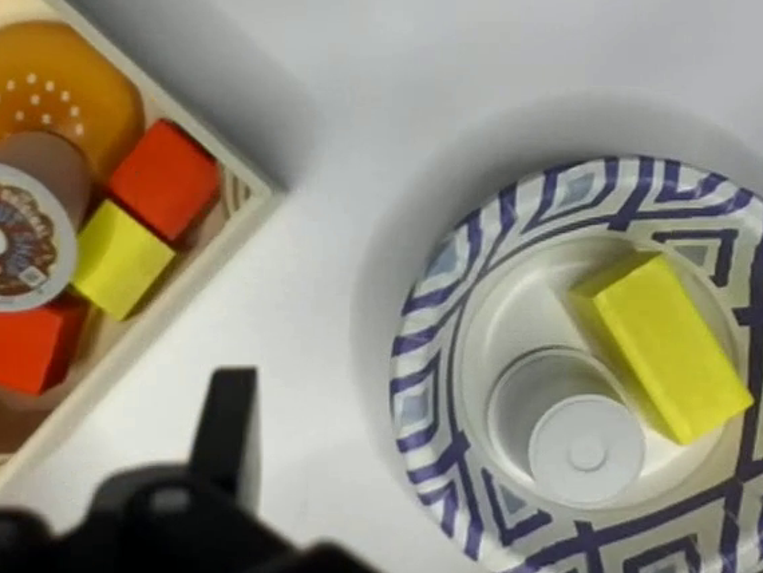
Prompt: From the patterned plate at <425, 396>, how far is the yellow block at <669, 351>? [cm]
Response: 8.1 centimeters

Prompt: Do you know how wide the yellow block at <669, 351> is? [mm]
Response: 33 millimeters

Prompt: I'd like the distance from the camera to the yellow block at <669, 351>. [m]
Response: 0.321 meters

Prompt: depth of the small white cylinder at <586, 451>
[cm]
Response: 31.1 centimeters

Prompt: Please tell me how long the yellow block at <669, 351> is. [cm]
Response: 6.2 centimeters

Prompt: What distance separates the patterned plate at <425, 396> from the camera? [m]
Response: 0.320 meters

